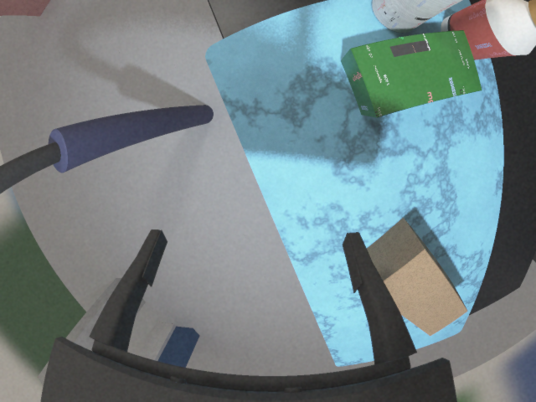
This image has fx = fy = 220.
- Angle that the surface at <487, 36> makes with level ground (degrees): 90
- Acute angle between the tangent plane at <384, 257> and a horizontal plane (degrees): 90
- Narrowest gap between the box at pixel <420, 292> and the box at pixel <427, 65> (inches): 5.3
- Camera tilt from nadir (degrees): 27
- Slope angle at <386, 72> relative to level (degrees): 0
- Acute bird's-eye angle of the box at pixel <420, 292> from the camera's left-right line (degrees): 38
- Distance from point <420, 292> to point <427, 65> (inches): 9.6
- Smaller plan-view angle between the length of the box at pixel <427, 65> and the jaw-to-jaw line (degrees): 23
